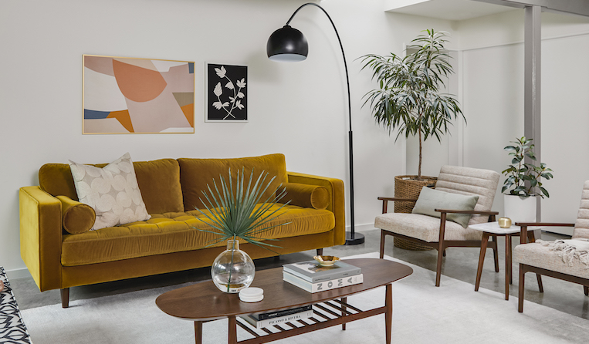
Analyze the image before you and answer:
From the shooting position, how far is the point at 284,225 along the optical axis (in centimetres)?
401

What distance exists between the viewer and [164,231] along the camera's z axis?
3573 mm

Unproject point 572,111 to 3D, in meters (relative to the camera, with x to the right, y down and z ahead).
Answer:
(2.90, -0.63, 5.32)

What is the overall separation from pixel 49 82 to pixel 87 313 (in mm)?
1908

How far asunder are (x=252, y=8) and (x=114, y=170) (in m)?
2.15

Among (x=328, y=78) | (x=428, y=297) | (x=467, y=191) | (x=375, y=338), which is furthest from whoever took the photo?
(x=328, y=78)

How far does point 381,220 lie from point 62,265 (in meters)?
2.40

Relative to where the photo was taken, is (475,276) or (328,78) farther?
(328,78)

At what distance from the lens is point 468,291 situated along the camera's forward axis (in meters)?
3.60

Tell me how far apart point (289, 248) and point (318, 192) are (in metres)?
0.53

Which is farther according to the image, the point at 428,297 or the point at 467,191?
the point at 467,191

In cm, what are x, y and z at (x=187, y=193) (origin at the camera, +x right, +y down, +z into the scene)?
(-91, 19, 440)

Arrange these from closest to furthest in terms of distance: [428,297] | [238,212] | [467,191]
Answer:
[238,212] → [428,297] → [467,191]

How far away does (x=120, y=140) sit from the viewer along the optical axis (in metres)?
4.43

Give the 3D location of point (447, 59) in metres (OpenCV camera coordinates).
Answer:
(1.91, -1.42, 6.43)

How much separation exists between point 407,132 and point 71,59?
3252 mm

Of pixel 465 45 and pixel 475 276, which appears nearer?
pixel 475 276

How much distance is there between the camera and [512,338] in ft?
9.15

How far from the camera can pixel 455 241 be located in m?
3.78

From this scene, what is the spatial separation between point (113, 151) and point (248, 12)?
1.82 meters

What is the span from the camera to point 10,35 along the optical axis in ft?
12.9

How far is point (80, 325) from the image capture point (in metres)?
3.06

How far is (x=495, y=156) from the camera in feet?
19.9
